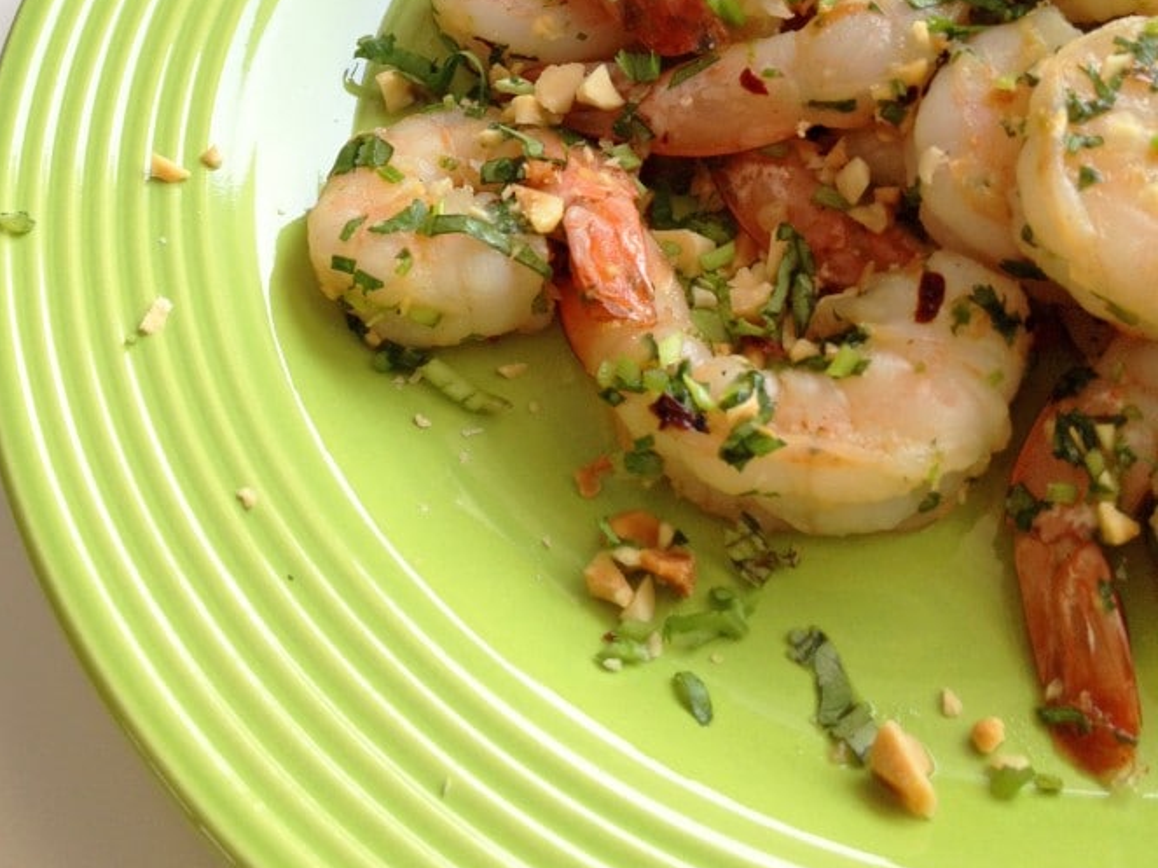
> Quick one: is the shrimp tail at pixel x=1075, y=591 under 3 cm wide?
Yes
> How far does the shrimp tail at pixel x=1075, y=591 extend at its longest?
5.5 cm
